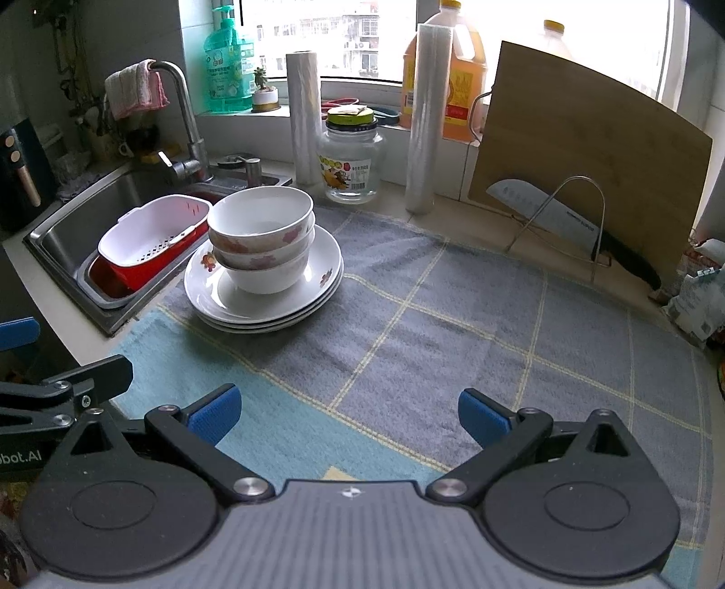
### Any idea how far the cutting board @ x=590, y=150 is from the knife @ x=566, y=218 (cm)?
10.7

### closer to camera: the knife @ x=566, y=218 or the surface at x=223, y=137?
knife @ x=566, y=218

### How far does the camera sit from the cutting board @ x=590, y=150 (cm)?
33.4

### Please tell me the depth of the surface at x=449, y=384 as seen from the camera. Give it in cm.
31.3

